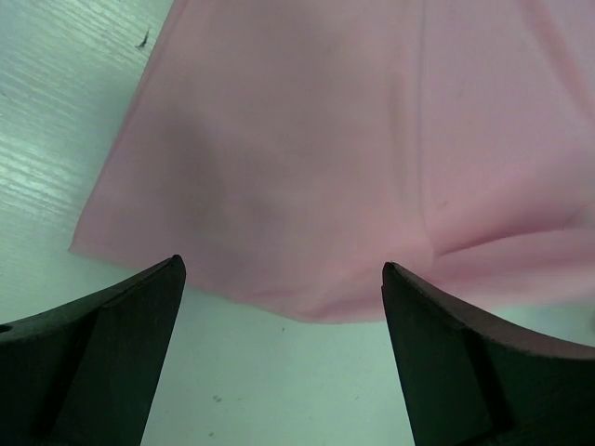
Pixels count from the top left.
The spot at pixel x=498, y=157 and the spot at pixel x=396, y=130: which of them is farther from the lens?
The spot at pixel x=498, y=157.
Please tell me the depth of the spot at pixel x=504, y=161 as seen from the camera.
The depth is 36.9 centimeters.
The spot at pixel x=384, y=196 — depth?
The spot at pixel x=384, y=196 sits about 31.8 centimeters away.
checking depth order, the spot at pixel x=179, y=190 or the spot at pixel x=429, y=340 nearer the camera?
The spot at pixel x=429, y=340 is closer.
